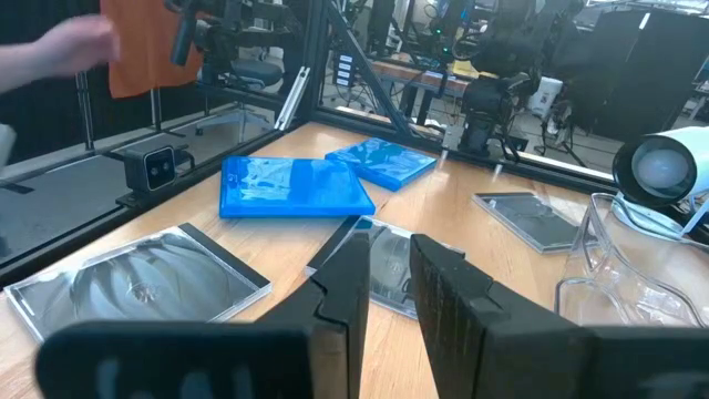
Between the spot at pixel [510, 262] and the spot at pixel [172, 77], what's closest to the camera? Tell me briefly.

The spot at pixel [510, 262] is closer.

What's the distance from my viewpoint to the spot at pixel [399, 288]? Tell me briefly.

34.6 cm, roughly.

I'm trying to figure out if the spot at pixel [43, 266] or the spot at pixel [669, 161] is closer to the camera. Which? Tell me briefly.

The spot at pixel [43, 266] is nearer.

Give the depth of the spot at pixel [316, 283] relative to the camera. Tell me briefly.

Looks like 7.5 cm.

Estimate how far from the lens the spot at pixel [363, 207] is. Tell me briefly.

The spot at pixel [363, 207] sits about 43.4 cm away.

